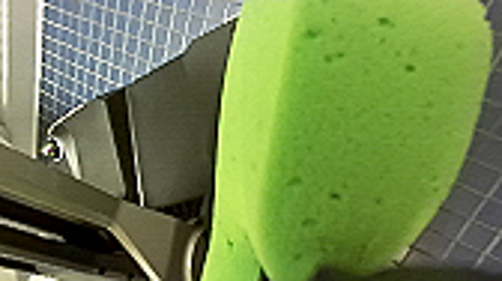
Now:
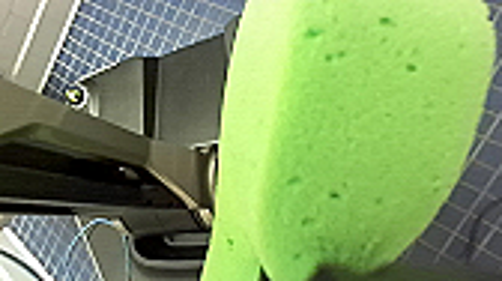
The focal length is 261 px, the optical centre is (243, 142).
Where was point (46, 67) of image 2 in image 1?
[33, 88]
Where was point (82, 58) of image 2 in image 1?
[63, 72]
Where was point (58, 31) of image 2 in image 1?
[31, 48]
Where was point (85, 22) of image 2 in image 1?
[54, 31]
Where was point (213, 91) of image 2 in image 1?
[188, 131]
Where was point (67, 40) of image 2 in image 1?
[44, 54]
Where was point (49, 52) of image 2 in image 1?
[30, 72]
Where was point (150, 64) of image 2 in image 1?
[116, 102]
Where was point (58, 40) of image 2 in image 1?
[34, 57]
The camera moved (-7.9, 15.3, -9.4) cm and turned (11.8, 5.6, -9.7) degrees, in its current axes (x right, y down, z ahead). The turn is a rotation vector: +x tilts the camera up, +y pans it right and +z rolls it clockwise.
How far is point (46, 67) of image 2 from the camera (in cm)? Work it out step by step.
Same point in image 1: (33, 88)
Lens distortion: small
With the camera's turn undone = (33, 88) rotated by (-11.8, -5.6, 9.7) degrees = (5, 102)
Parallax in x = 5 - 46 = -41 px
Pixels from centre = 5 - 243 = -238 px
Depth = (focal length × move right - pixels from centre × move ahead) / parallax = (261 × (-7.9) - (-238) × (-9.4)) / (-41) = (-2061.9 - 2237.2) / (-41) = -4299.1 / (-41) = 104.9 cm
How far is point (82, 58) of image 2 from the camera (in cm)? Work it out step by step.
Same point in image 1: (63, 72)
Lens distortion: small
With the camera's turn undone = (63, 72) rotated by (-11.8, -5.6, 9.7) degrees = (43, 92)
Parallax in x = 43 - 82 = -39 px
Pixels from centre = 43 - 243 = -200 px
Depth = (focal length × move right - pixels from centre × move ahead) / parallax = (261 × (-7.9) - (-200) × (-9.4)) / (-39) = (-2061.9 - 1880) / (-39) = -3941.9 / (-39) = 101.1 cm
